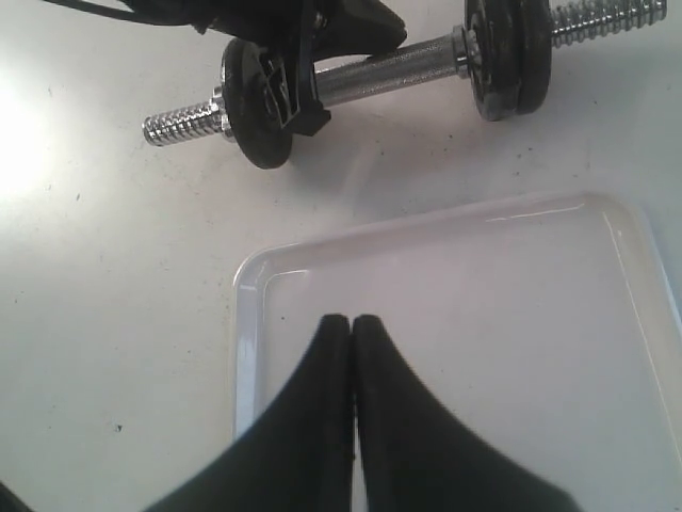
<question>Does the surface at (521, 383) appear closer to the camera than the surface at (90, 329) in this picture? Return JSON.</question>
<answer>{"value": true}</answer>
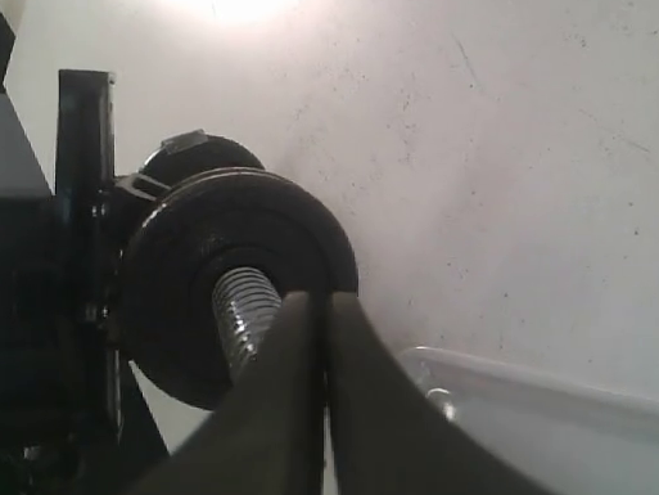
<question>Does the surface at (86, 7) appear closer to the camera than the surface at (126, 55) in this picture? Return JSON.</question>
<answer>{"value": false}</answer>
